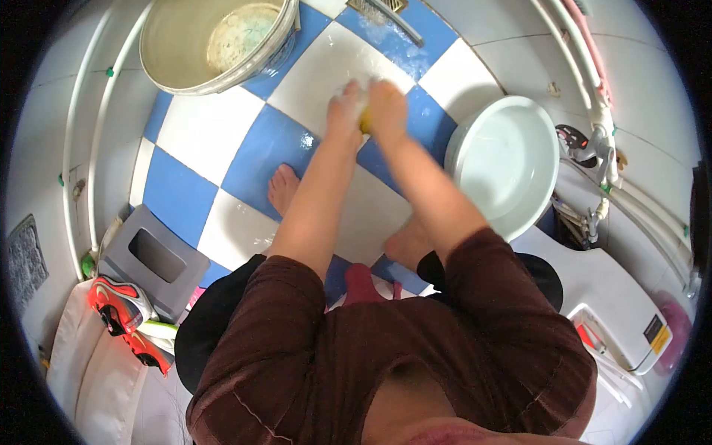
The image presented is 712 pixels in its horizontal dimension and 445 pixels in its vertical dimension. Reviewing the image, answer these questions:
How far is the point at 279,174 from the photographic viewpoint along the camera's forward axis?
51.0 centimetres

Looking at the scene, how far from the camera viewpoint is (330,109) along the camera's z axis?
327mm

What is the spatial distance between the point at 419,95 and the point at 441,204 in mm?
324

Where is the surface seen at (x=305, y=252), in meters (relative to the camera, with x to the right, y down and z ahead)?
(-0.073, 0.043, 0.322)

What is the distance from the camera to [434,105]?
0.490 metres

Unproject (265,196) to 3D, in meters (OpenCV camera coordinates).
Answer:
(-0.224, -0.064, 0.538)

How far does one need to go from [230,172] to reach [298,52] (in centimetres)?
33.2

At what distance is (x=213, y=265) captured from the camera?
61.1 cm

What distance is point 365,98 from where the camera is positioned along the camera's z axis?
32.2 centimetres

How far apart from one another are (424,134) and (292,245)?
418 mm

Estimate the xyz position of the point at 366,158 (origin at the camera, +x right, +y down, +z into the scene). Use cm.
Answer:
(2.3, -14.9, 52.0)

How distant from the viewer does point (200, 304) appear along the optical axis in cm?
29.9

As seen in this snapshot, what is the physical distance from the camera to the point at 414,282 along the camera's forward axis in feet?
2.597

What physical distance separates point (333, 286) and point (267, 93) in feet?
1.779

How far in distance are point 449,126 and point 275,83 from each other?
0.434 meters

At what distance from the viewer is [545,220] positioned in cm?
65.1

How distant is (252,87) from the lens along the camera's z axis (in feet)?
1.352
